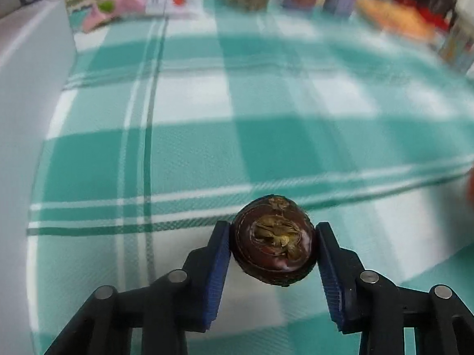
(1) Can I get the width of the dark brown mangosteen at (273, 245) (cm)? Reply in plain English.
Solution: The span of the dark brown mangosteen at (273, 245) from edge to edge is 3.8cm.
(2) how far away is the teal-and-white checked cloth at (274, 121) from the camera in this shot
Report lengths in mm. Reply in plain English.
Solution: The depth of the teal-and-white checked cloth at (274, 121) is 236mm.
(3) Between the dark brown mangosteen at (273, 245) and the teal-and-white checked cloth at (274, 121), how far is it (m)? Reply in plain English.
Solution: The distance of the teal-and-white checked cloth at (274, 121) from the dark brown mangosteen at (273, 245) is about 0.154m.
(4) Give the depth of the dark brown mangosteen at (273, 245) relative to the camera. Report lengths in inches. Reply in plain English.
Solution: The dark brown mangosteen at (273, 245) lies at roughly 4.0in from the camera.
